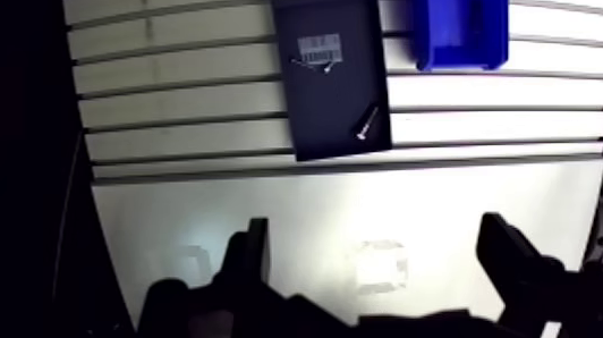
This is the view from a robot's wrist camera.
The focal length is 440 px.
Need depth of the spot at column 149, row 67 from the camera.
The camera is 538 millimetres from the spot at column 149, row 67.
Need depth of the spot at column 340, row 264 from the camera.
The camera is 635 millimetres from the spot at column 340, row 264.
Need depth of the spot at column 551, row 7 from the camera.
The camera is 507 millimetres from the spot at column 551, row 7.
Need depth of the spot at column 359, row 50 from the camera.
The camera is 528 millimetres from the spot at column 359, row 50.
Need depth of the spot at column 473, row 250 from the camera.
The camera is 627 millimetres from the spot at column 473, row 250.
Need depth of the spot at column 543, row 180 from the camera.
The camera is 587 millimetres from the spot at column 543, row 180.
